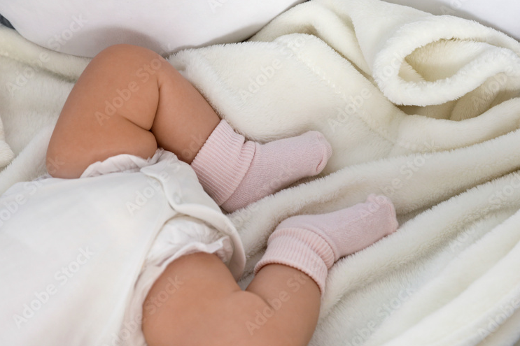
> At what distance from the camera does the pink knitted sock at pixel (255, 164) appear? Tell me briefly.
Maybe 46.0 cm.
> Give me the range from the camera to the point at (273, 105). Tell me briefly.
The camera is 48.8 cm from the point at (273, 105).
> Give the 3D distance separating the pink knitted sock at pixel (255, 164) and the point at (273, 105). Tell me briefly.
The distance is about 5.1 cm.
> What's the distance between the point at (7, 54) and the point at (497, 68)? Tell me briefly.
Somewhere around 33.3 cm.
